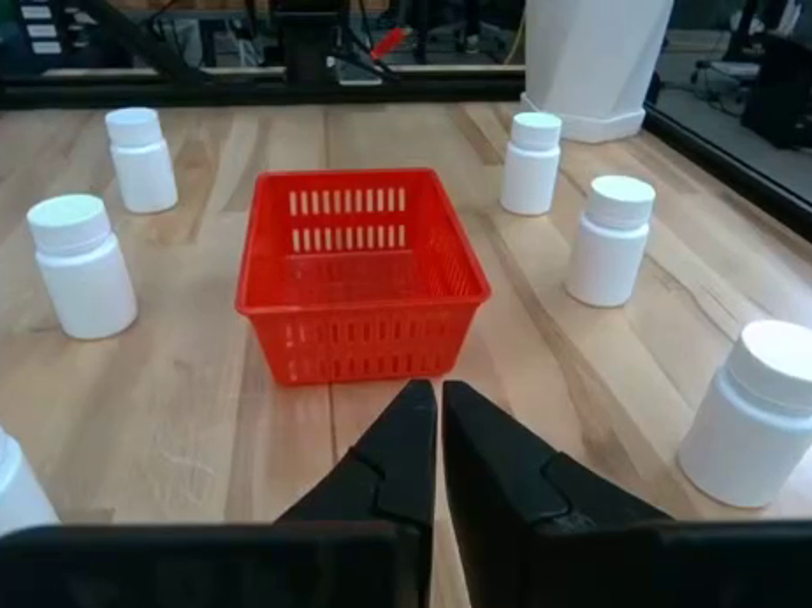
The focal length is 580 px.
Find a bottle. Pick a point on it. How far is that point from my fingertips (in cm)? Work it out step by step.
Where the fingertips would meet: pixel (451, 412), depth ≈ 10.9 cm
Bottle: pixel (79, 260), depth ≈ 28.6 cm
Forward = object depth - fingertip depth = 28.6 - 10.9 = 17.7 cm
Right of the fingertips ≈ -16.9 cm
Down from the fingertips ≈ -4.5 cm
Straight-line distance = √(forward² + right² + down²) = √(17.7² + (-16.9)² + (-4.5)²) = 24.9 cm
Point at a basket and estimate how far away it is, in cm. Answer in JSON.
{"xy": [361, 278], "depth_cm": 36.5}
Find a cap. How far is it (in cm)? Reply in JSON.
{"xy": [69, 222], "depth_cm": 27.7}
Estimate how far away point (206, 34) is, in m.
1.672
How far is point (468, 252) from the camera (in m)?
0.283
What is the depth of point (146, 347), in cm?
30.9
